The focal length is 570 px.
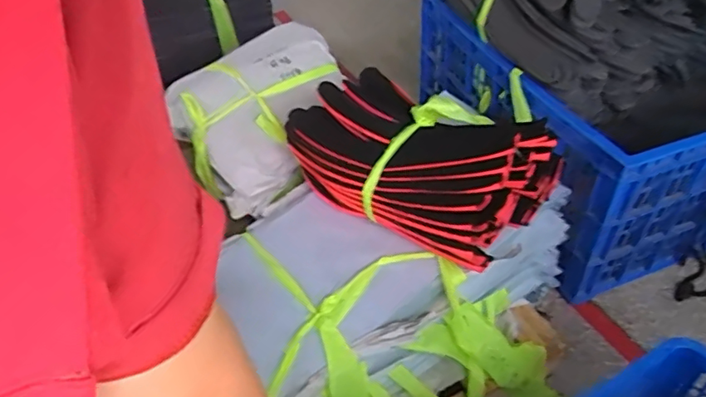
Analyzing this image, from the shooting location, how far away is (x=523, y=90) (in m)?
1.16

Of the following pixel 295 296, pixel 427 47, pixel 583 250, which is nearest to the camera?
pixel 295 296

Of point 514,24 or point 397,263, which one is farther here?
point 514,24

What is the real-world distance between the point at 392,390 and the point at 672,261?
780 mm

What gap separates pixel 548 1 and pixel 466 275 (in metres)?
0.55

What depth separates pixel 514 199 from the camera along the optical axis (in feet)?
3.16

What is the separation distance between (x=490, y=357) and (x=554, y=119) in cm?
46.3

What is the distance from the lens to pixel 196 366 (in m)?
0.25

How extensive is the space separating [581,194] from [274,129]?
650 mm

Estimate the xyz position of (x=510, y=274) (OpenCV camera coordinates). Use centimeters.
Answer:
(29.4, 14.2, 104.8)

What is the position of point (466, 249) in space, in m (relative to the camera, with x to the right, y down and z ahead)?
(0.181, 0.082, 0.901)

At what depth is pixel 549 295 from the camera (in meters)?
1.23

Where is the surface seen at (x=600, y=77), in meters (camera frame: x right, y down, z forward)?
(0.506, -0.247, 1.147)

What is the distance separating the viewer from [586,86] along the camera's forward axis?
1122 millimetres

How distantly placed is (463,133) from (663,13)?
51.3cm

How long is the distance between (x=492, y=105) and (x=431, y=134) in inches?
13.91

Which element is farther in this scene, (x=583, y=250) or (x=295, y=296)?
(x=583, y=250)

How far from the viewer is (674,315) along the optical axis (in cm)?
121.3

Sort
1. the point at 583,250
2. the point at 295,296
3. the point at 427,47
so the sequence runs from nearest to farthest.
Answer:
the point at 295,296 → the point at 583,250 → the point at 427,47

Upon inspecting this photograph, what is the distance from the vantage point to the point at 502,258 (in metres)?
1.01

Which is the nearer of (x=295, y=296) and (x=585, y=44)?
(x=295, y=296)

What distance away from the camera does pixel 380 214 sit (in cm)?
99.2

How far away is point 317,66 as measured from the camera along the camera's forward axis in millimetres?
1278
